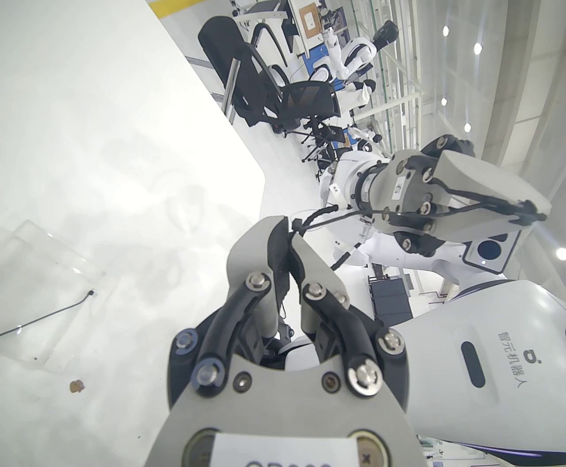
> Check: the spot at pixel (502, 106) nearer than 71in to camera?
A. Yes B. No
B
> Check: the spot at pixel (213, 88) nearer than 40in to camera?
A. No B. Yes
A
> Check: the spot at pixel (113, 154) nearer than 30in to camera?
A. Yes B. No
A
> Check: the spot at pixel (491, 149) nearer than 400in to camera?
A. No B. Yes
B
> Check: the spot at pixel (137, 440) nearer than 4in to camera?
A. Yes B. No
B
> Check: the spot at pixel (204, 244) nearer than 6in to camera?
A. Yes B. No
B
> What's the distance from my viewpoint to the spot at pixel (180, 374)?
A. 4.8in B. 2.5in
B
> dist the spot at pixel (180, 374) to the spot at pixel (204, 244)?
A. 39.3in B. 13.2in C. 22.8in
B
